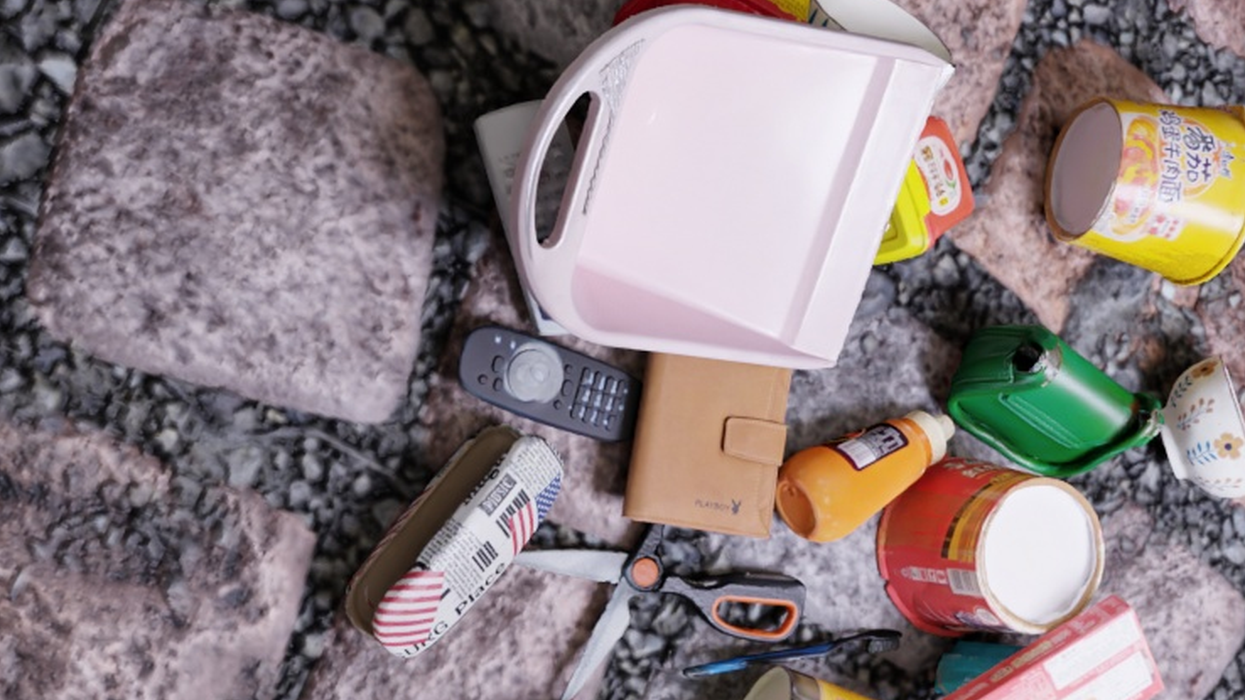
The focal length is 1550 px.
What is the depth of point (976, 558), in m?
1.052
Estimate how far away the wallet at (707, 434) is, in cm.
103.1
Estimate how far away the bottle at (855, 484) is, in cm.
109.3
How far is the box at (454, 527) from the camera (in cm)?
95.6
